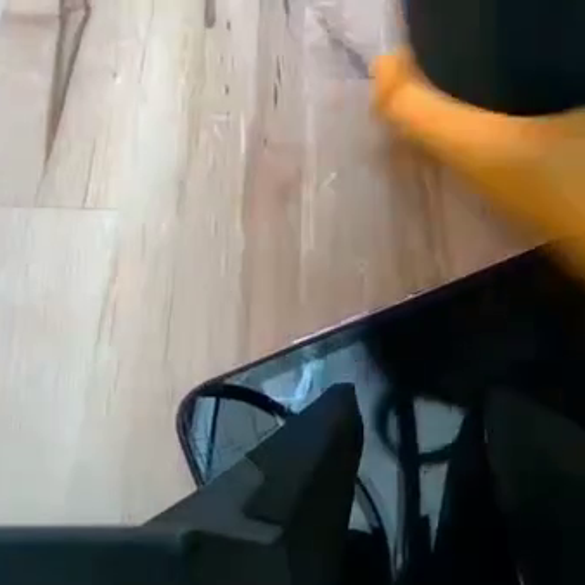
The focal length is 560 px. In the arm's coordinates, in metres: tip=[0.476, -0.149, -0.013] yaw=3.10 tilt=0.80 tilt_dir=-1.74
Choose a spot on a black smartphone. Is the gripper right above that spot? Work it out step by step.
Black smartphone: at (317, 372)
Where the gripper would land: (417, 425)
Gap right in the image: about -0.021 m
Gap up in the image: about 0.011 m
Image right, in the arm's axes = (cos(yaw), sin(yaw)) = (cos(3.10), sin(3.10)) = (-0.999, 0.042)
Image up, in the arm's axes = (-sin(yaw), cos(yaw)) = (-0.042, -0.999)
Move = gap right * image right + gap up * image up = -0.021 * (-0.999, 0.042) + 0.011 * (-0.042, -0.999) = (0.021, -0.012) m
Goal = tip + move = (0.476, -0.149) + (0.021, -0.012) = (0.497, -0.161) m
Length of the move = sqrt(0.021^2 + (-0.012)^2) = 0.024 m
Lined up (within 0.02 m)? 0.024 >= 0.02, so no
